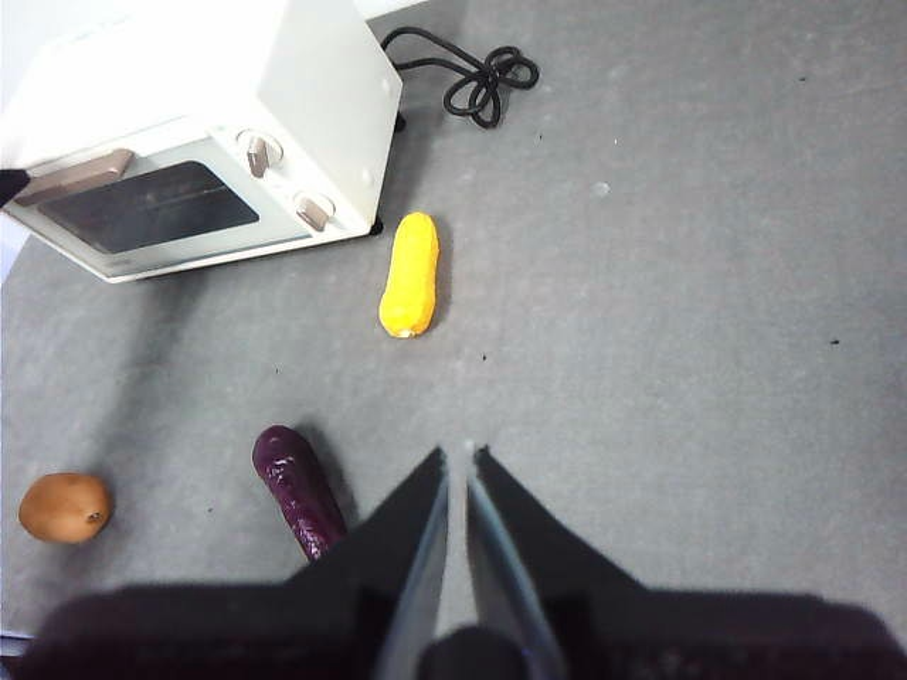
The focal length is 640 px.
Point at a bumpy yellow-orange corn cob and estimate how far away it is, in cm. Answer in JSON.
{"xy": [408, 274], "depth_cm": 55.1}
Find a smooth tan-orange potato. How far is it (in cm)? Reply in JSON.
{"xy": [64, 507], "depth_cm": 56.4}
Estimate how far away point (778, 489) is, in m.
0.394
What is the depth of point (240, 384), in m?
0.623
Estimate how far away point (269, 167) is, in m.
0.539
